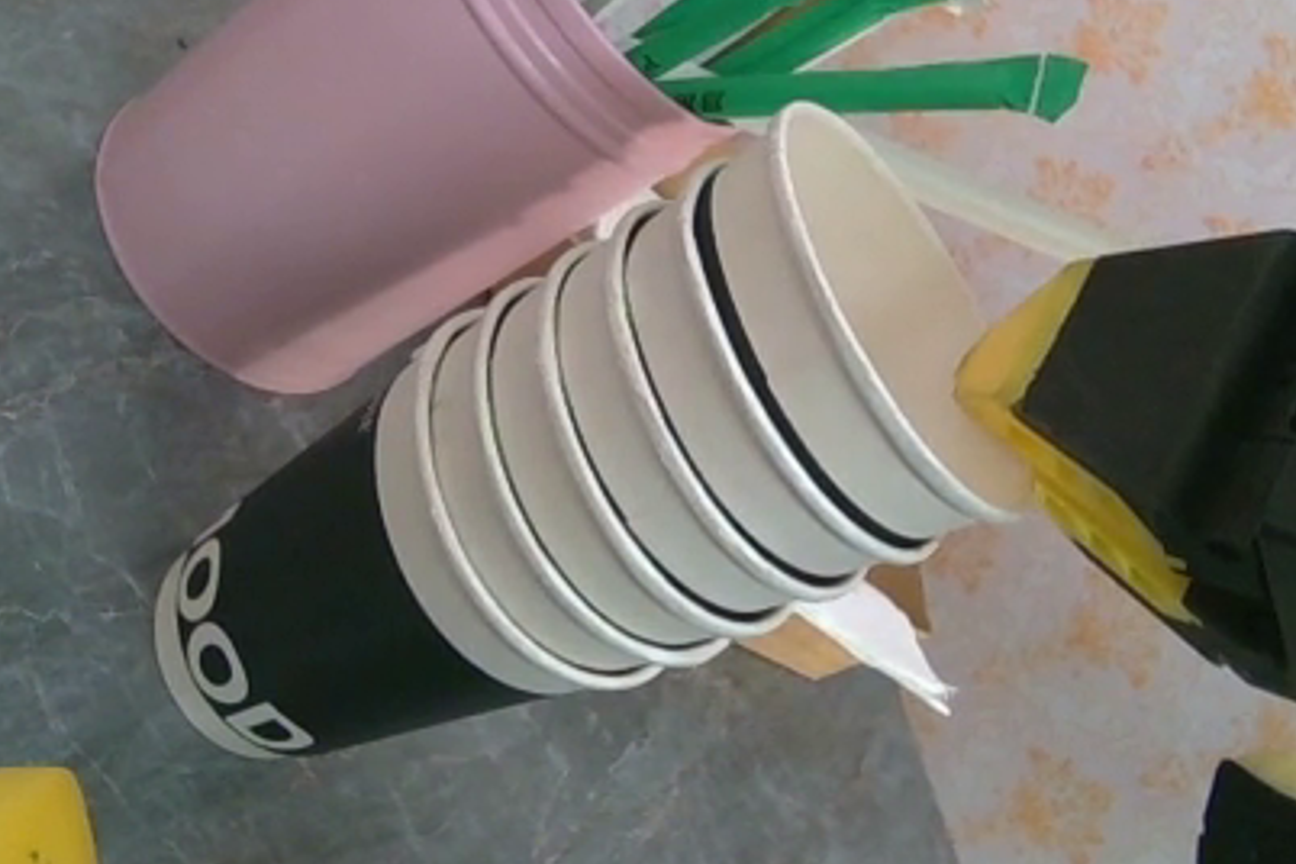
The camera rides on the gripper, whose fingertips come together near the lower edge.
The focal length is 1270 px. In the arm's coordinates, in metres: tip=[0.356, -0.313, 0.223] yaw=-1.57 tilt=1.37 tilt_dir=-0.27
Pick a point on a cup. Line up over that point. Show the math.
Cup: at (849, 372)
Where the gripper would land: below the image
Offset right in the image ≈ 0.068 m
Offset up in the image ≈ 0.104 m
Image right, in the arm's axes = (cos(yaw), sin(yaw)) = (cos(-1.57), sin(-1.57)) = (0.001, -1.000)
Image up, in the arm's axes = (-sin(yaw), cos(yaw)) = (1.000, 0.001)
Move = offset right * image right + offset up * image up = 0.068 * (0.001, -1.000) + 0.104 * (1.000, 0.001) = (0.104, -0.068) m
Target = tip + move = (0.356, -0.313) + (0.104, -0.068) = (0.460, -0.381) m
Distance to move = sqrt(0.104^2 + (-0.068)^2) = 0.124 m
Lined up already (within 0.02 m)? 0.124 >= 0.02, so no
